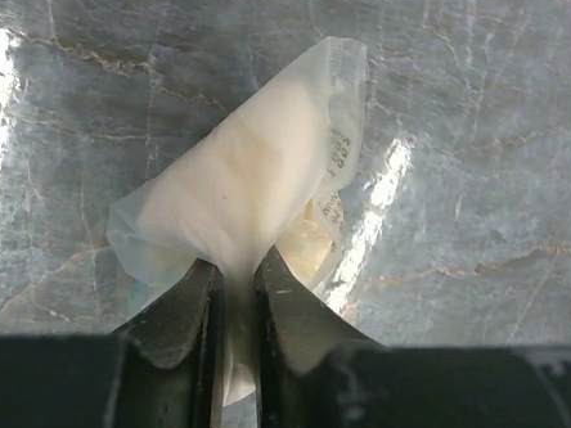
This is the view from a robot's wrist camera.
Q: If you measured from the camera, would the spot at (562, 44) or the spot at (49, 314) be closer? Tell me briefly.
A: The spot at (49, 314) is closest.
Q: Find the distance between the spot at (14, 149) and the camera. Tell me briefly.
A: About 0.138 m from the camera.
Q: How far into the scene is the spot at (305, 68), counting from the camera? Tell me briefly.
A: I'd say 0.146 m.
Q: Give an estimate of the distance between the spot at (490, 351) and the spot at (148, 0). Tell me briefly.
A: The distance is about 0.130 m.
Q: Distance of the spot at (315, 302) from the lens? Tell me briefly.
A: Around 0.095 m.
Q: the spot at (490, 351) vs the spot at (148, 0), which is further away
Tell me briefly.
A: It would be the spot at (148, 0).
